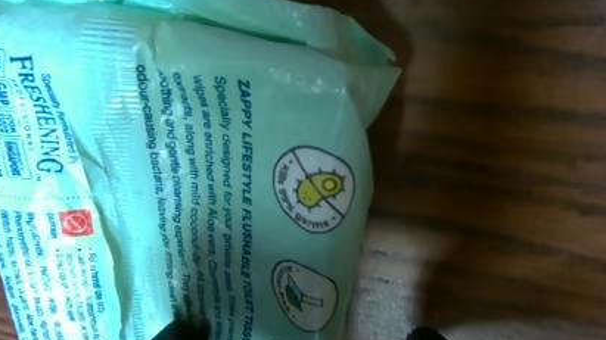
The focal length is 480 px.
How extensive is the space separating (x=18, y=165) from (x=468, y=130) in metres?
0.085

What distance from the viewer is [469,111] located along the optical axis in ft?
0.274

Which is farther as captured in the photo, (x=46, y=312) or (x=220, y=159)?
(x=46, y=312)

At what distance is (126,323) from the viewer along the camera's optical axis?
10.1 centimetres

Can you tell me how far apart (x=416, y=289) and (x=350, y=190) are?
33mm

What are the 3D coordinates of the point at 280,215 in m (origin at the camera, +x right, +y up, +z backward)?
(-0.004, -0.008, -0.081)

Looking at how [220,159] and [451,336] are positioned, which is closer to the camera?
[220,159]

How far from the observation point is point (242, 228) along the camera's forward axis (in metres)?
0.084

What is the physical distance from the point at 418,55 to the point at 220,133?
3.6 cm

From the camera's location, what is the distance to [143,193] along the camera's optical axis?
0.282 ft

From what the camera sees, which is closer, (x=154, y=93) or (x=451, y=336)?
(x=154, y=93)

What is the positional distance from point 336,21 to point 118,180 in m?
0.048

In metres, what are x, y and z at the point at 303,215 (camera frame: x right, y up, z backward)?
(0.000, -0.008, -0.081)

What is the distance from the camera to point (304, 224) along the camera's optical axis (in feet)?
0.266

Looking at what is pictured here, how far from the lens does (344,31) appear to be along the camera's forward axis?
78mm

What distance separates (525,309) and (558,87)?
4.5cm

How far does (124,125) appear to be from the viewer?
8.1cm

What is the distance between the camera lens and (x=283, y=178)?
79 millimetres

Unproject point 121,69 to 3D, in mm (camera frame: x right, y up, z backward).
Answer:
(-29, 16, -78)

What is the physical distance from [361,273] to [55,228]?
0.207 ft

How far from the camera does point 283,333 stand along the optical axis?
89mm
